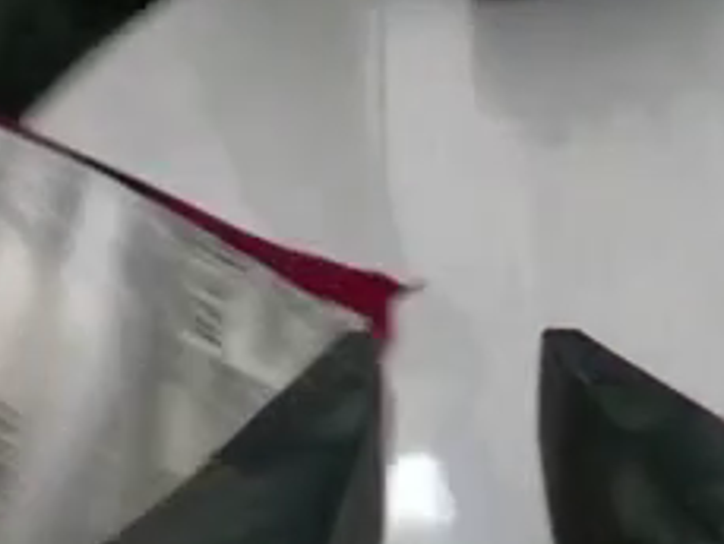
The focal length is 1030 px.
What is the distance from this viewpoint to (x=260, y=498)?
70 millimetres

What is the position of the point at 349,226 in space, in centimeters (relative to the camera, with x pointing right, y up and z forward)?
(-0.6, 2.3, 49.4)

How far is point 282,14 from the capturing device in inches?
25.38

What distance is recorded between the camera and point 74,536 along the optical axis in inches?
5.48

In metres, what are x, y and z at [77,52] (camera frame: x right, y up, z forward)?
(-0.054, 0.042, 0.193)

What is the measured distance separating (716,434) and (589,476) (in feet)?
0.055

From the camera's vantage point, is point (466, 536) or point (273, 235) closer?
point (466, 536)

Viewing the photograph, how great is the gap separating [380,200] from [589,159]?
10.3 cm

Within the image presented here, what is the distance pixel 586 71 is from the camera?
0.536 meters

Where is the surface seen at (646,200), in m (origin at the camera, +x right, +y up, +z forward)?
(0.129, 0.033, 0.459)

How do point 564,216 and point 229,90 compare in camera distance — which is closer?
point 564,216

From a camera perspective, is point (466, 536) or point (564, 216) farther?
point (564, 216)

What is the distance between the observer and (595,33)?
556 millimetres

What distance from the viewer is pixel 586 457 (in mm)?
94

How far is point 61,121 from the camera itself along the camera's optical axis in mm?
615

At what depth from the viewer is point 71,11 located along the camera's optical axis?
18.6cm

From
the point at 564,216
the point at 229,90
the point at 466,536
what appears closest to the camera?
the point at 466,536

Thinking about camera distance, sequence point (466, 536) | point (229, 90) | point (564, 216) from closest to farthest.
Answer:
point (466, 536), point (564, 216), point (229, 90)

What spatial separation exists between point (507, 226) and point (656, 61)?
138 millimetres

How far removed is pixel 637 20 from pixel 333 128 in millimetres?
179

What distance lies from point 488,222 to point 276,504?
412mm

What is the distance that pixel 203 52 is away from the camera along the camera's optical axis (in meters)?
0.635

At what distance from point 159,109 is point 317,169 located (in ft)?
0.424
